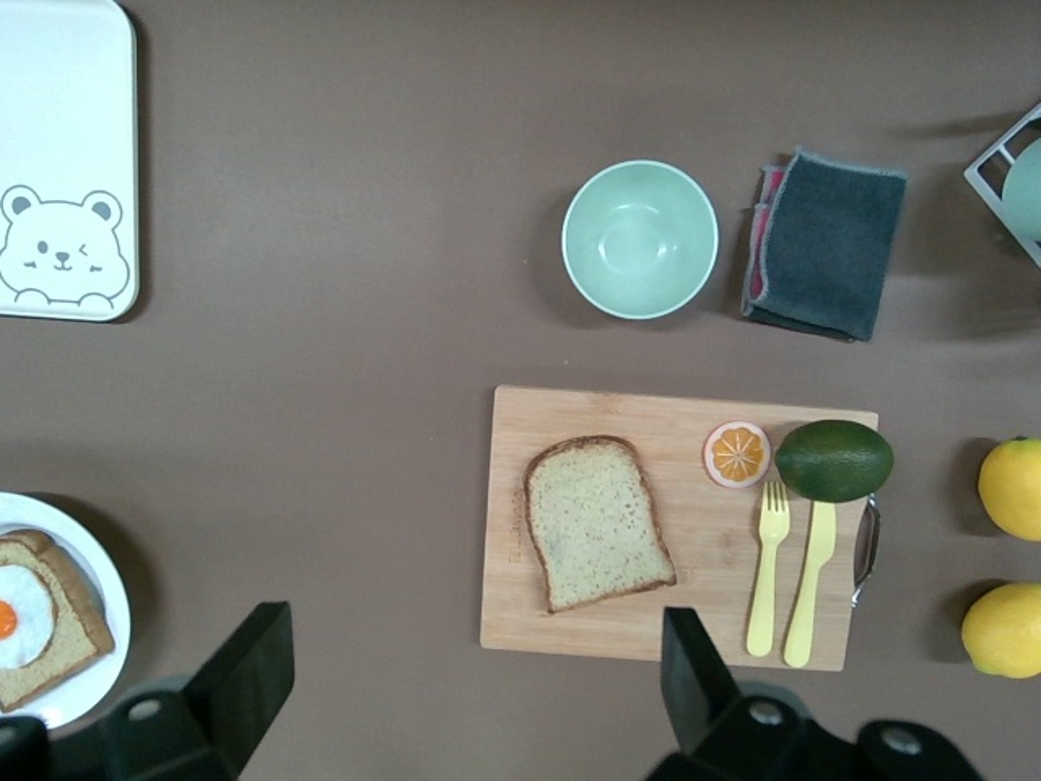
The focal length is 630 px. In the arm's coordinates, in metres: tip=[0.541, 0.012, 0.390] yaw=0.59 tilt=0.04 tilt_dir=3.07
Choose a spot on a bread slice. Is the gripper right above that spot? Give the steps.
Bread slice: at (594, 529)
Going straight down, the gripper lands at: (522, 421)
Gap right in the picture ≈ 0.060 m
Gap up in the picture ≈ -0.090 m
Picture right, in the arm's axes = (cos(yaw), sin(yaw)) = (cos(0.59), sin(0.59)) = (0.831, 0.556)
Picture up, in the arm's axes = (-sin(yaw), cos(yaw)) = (-0.556, 0.831)
Move = gap right × picture right + gap up × picture up = 0.060 × (0.831, 0.556) + (-0.090) × (-0.556, 0.831) = (0.100, -0.041) m
Target = tip + move = (0.541, 0.012) + (0.100, -0.041) = (0.641, -0.029) m
Length of the move = √(0.100² + (-0.041)²) = 0.108 m
Lined up (within 0.02 m)? 0.108 ≥ 0.02, so no
